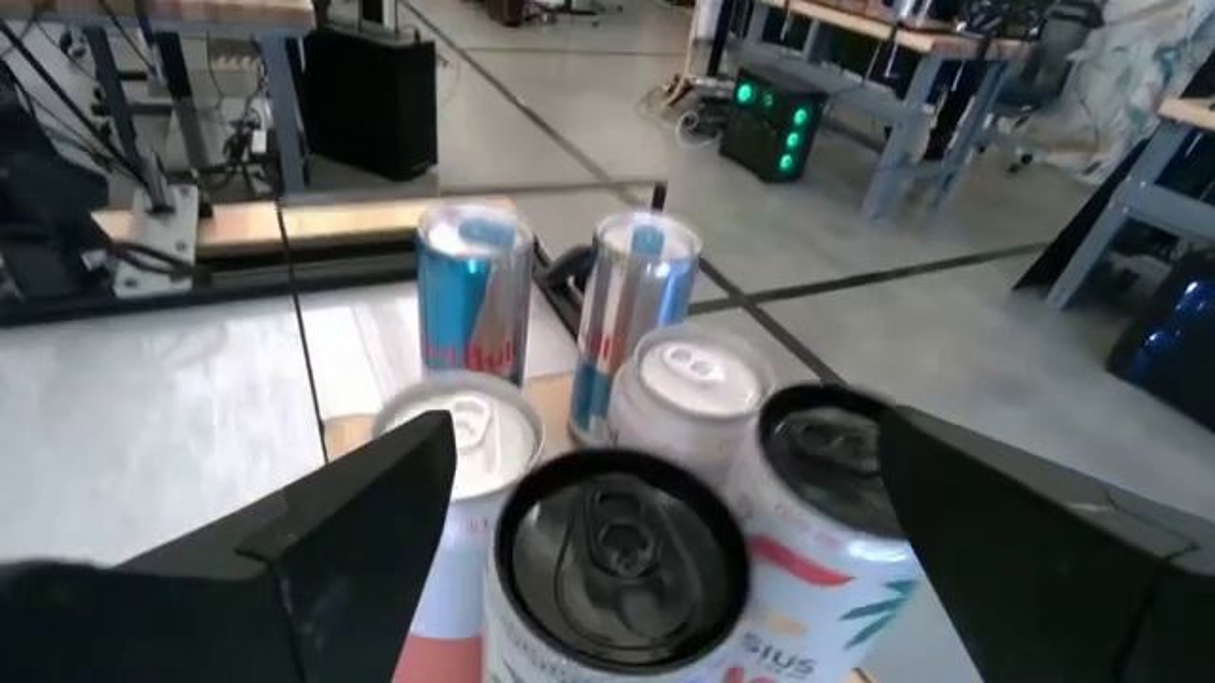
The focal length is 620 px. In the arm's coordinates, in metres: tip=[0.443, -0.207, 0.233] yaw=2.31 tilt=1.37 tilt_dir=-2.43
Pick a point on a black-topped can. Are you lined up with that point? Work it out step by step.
Black-topped can: at (838, 570)
Spot straight below the gripper: (632, 572)
Offset right in the image ≈ 0.050 m
Offset up in the image ≈ 0.012 m
Image right, in the arm's axes = (cos(yaw), sin(yaw)) = (cos(2.31), sin(2.31)) = (-0.674, 0.739)
Image up, in the arm's axes = (-sin(yaw), cos(yaw)) = (-0.739, -0.674)
Move = offset right * image right + offset up * image up = 0.050 * (-0.674, 0.739) + 0.012 * (-0.739, -0.674) = (-0.043, 0.029) m
Target = tip + move = (0.443, -0.207) + (-0.043, 0.029) = (0.400, -0.178) m
Length of the move = sqrt((-0.043)^2 + 0.029^2) = 0.052 m
Lined up (within 0.02 m)? 0.052 >= 0.02, so no
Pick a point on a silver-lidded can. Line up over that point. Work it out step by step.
Silver-lidded can: at (693, 382)
Spot straight below the gripper: (632, 572)
Offset right in the image ≈ 0.029 m
Offset up in the image ≈ 0.103 m
Image right, in the arm's axes = (cos(yaw), sin(yaw)) = (cos(2.31), sin(2.31)) = (-0.674, 0.739)
Image up, in the arm's axes = (-sin(yaw), cos(yaw)) = (-0.739, -0.674)
Move = offset right * image right + offset up * image up = 0.029 * (-0.674, 0.739) + 0.103 * (-0.739, -0.674) = (-0.096, -0.048) m
Target = tip + move = (0.443, -0.207) + (-0.096, -0.048) = (0.347, -0.255) m
Length of the move = sqrt((-0.096)^2 + (-0.048)^2) = 0.107 m
Lined up before the move (within 0.02 m)? 0.107 >= 0.02, so no
